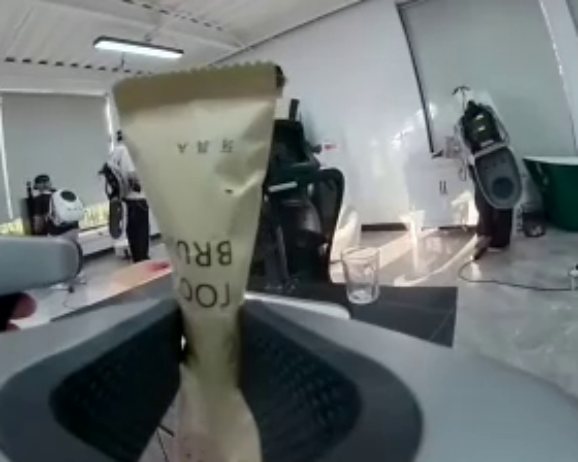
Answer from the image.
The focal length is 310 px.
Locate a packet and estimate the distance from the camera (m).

(205,227), 0.09 m

